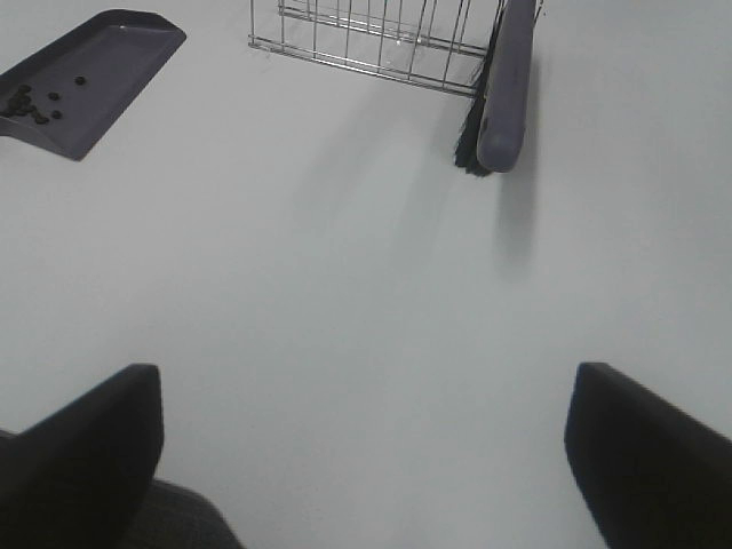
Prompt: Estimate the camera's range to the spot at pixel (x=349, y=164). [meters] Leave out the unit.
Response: 0.531

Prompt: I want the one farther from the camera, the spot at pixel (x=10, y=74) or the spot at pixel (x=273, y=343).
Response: spot at pixel (x=10, y=74)

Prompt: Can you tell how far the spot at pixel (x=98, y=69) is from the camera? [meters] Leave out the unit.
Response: 0.586

